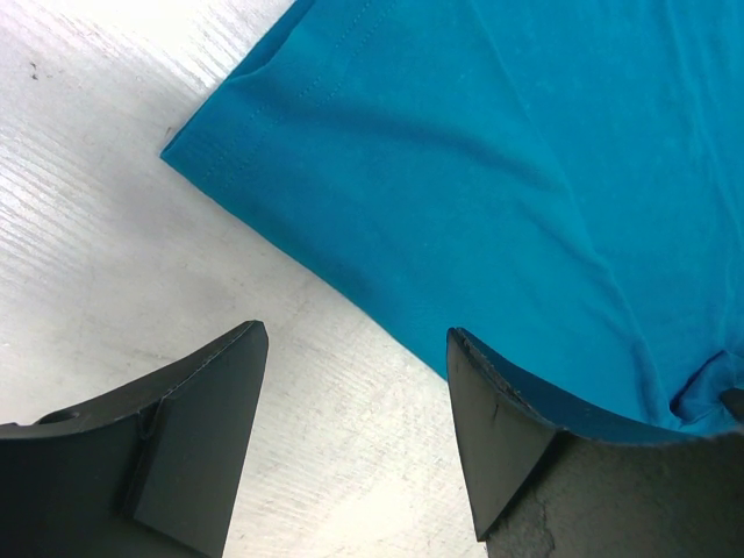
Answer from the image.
(1) To center the gripper on the teal fabric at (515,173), go left or right?
Solution: right
(2) How far ahead of your fingertips is the teal fabric, counting only the way the gripper faces? No need to be exact.
Solution: approximately 10 cm
